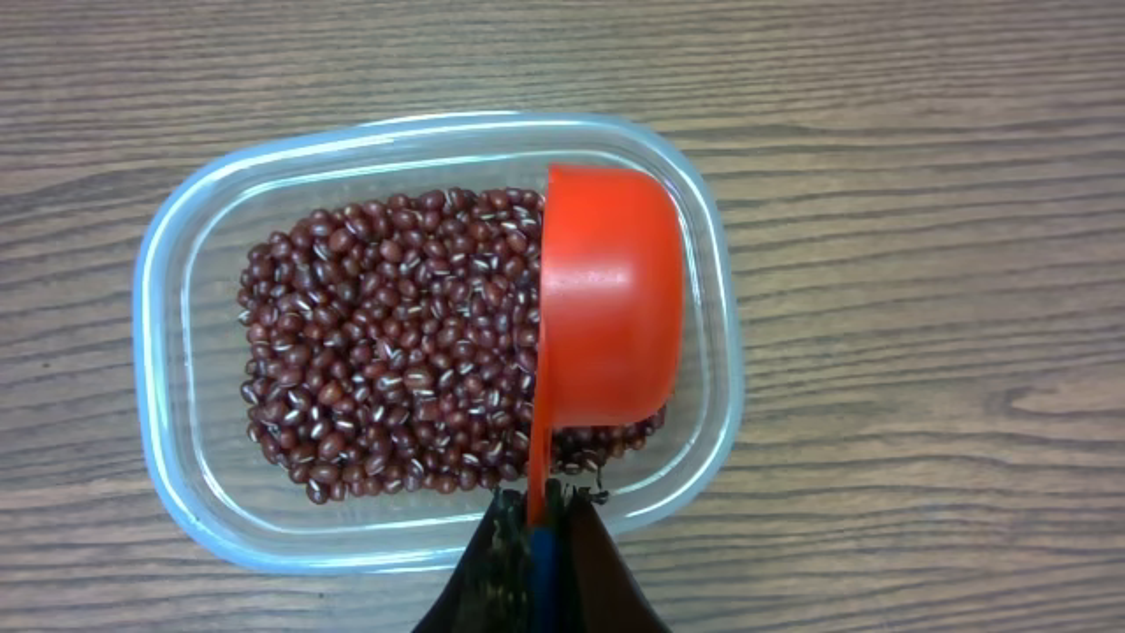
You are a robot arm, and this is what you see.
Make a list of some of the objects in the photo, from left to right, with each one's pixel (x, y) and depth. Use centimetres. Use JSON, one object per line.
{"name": "clear plastic container", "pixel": [190, 343], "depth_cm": 15.4}
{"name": "dark red bean", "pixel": [306, 452], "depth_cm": 17.0}
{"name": "dark red bean", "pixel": [324, 473], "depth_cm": 16.9}
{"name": "dark red bean", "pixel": [331, 447], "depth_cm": 16.9}
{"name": "dark red bean", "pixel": [341, 240], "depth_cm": 17.0}
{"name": "dark red bean", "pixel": [375, 463], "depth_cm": 17.2}
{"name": "dark red bean", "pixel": [392, 252], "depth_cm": 17.3}
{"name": "dark red bean", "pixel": [405, 220], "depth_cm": 17.4}
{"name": "dark red bean", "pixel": [415, 378], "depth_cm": 17.2}

